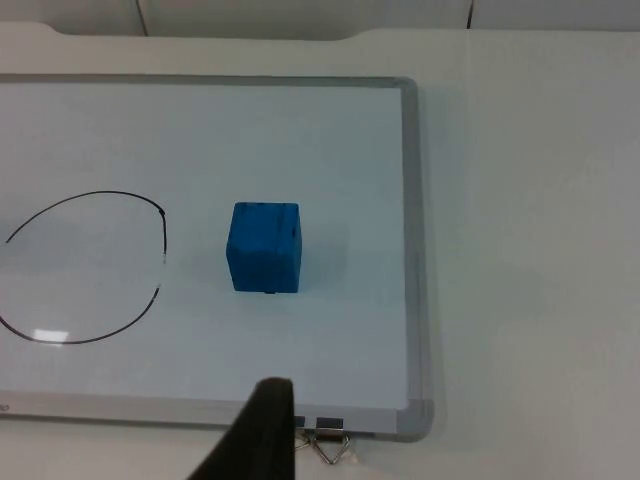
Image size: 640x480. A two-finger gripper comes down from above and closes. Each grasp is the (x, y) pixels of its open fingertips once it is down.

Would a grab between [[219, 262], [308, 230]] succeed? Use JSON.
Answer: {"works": true}

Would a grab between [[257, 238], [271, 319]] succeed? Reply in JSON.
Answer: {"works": false, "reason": "finger_hits_object"}

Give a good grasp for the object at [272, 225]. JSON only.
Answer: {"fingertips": [[221, 251], [313, 253]]}

